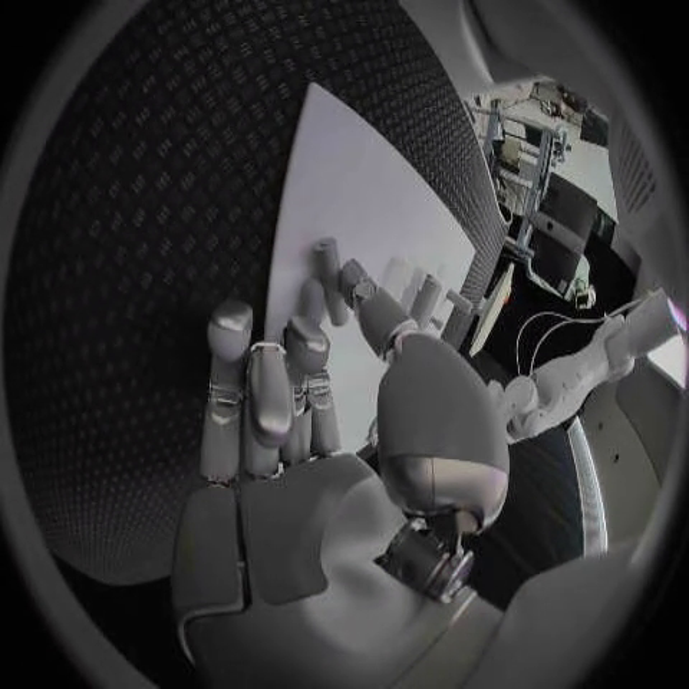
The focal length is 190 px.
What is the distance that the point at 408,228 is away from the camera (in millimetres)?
157

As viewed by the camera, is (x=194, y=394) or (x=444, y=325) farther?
(x=444, y=325)

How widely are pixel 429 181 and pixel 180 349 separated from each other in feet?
0.76

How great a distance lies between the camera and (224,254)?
87 mm

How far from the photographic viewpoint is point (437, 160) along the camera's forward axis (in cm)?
14.1

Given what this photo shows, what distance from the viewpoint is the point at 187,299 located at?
0.08 metres

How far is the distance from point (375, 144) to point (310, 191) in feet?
0.18

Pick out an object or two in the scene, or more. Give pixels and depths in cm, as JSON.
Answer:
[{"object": "board", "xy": [359, 188], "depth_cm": 11.1}]

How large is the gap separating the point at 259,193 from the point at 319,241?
1.71 inches

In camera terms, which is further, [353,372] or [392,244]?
[353,372]

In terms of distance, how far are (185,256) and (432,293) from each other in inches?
7.99

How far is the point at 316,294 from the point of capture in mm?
126

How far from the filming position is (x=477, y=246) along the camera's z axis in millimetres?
313

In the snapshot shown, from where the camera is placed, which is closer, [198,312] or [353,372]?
[198,312]

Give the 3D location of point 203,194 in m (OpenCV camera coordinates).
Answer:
(-0.064, -0.056, 0.067)

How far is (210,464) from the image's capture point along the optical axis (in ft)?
0.23

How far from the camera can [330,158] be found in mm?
90

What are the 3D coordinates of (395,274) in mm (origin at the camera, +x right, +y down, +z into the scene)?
(51, -50, 167)
